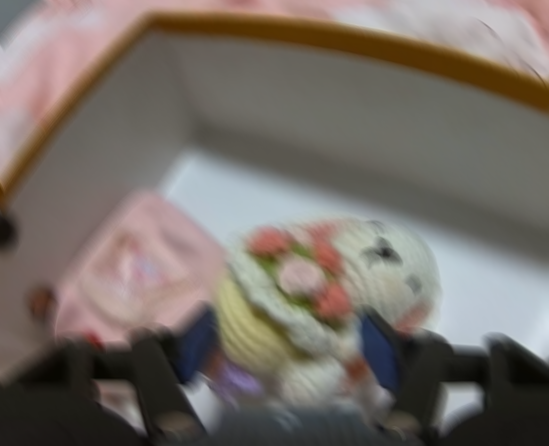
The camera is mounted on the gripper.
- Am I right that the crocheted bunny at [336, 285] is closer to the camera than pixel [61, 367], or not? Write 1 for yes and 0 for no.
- 0
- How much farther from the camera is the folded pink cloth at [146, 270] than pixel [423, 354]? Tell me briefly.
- By about 12.3 cm.
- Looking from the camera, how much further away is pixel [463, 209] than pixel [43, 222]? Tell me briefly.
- Approximately 3.2 cm.
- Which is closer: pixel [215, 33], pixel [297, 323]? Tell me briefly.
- Pixel [297, 323].
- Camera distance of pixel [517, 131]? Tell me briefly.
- Somewhere near 14.4 cm.
